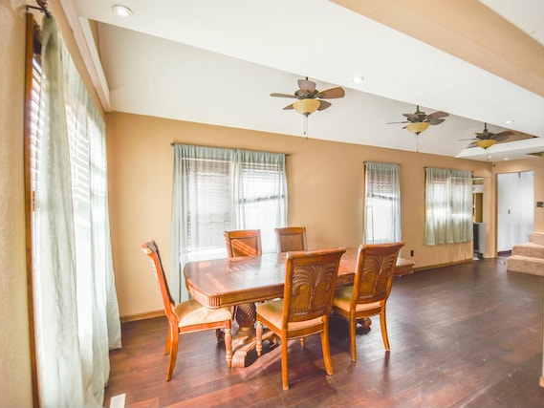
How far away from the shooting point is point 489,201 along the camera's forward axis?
638 centimetres

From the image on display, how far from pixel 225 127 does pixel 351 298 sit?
2702 mm

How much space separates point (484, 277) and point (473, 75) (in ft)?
14.0

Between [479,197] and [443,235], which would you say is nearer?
[443,235]

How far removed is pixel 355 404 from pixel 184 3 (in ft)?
8.97

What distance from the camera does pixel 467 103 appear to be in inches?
111

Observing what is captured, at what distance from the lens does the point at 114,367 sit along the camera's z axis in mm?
2138

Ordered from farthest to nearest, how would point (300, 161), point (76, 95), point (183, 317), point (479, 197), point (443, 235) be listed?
point (479, 197)
point (443, 235)
point (300, 161)
point (183, 317)
point (76, 95)

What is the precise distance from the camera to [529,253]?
523cm

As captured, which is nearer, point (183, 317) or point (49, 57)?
point (49, 57)

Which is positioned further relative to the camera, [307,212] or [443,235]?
[443,235]

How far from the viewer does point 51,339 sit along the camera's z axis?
1.00m

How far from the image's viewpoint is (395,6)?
1.14m

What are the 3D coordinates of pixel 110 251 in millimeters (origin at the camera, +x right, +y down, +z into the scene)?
(-1604, 474, 2500)

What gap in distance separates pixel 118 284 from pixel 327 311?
2467 mm

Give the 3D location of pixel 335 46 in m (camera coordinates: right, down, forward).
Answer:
(0.44, -1.12, 1.81)

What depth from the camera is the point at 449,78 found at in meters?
2.26

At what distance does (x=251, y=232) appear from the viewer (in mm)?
3177

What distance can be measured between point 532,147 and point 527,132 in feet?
4.24

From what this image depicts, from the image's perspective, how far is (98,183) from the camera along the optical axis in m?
2.28

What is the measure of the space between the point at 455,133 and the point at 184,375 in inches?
230

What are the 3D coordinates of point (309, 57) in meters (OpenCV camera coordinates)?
(0.28, -1.12, 1.94)

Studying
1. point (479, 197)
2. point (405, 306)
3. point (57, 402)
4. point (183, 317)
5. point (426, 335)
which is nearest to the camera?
point (57, 402)
